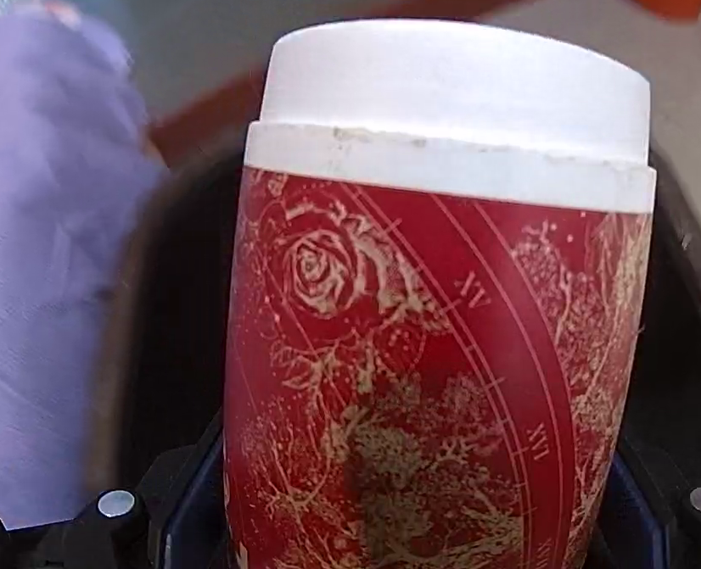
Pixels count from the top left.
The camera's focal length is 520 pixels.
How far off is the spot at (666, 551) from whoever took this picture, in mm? approx. 59 millimeters
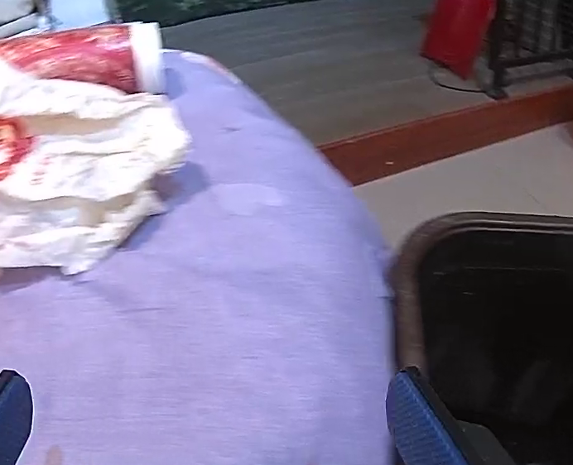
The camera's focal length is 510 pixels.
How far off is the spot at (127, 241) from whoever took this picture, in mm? approx. 248 millimeters
